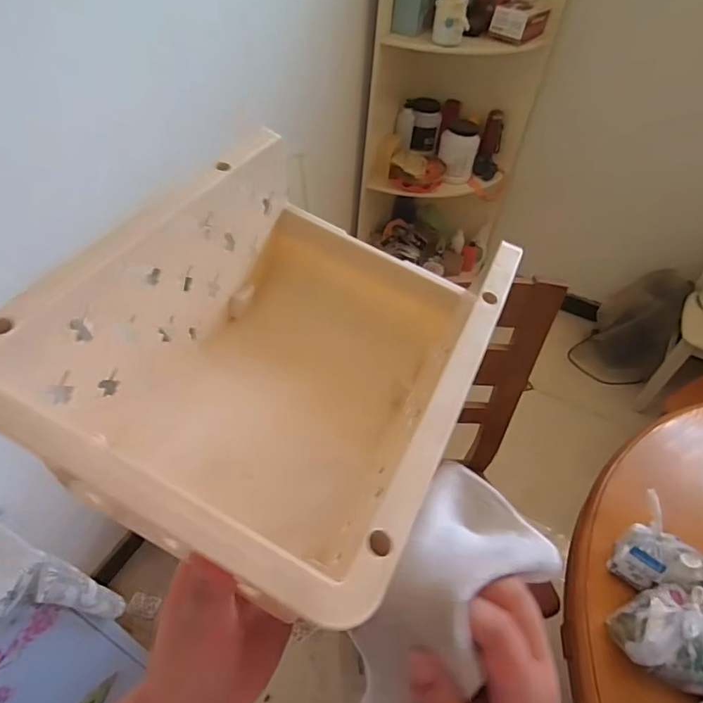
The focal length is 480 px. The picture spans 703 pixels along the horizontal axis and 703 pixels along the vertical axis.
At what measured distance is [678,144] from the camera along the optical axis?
1.757m

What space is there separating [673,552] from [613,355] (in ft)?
5.078

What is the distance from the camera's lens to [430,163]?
1928 millimetres

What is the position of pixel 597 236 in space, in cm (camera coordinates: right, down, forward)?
(107.9, -50.1, 212.9)

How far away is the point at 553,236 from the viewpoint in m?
2.238

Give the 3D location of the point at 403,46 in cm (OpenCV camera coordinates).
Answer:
(17.9, -105.0, 169.6)

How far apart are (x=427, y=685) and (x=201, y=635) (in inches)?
4.62

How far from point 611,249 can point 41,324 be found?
2325 mm

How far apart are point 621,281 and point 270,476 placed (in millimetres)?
2248

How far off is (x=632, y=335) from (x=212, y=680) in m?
2.196

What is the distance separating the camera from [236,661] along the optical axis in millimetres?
257

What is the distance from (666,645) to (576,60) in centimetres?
191.7

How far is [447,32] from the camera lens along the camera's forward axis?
5.168ft

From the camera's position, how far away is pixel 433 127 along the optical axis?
208.5cm

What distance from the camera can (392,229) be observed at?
7.469 ft

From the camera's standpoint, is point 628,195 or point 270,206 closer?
point 270,206

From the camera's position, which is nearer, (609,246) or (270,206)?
(270,206)

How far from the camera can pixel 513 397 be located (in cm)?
113.1

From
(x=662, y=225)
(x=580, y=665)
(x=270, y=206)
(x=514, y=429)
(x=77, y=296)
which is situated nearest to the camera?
(x=77, y=296)

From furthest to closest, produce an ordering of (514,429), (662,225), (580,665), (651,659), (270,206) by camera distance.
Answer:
(662,225) → (514,429) → (580,665) → (651,659) → (270,206)

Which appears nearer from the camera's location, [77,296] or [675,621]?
[77,296]

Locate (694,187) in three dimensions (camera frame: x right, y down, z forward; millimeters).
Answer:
(1278, -608, 1808)

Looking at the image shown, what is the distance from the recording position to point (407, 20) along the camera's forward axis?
162.2 centimetres
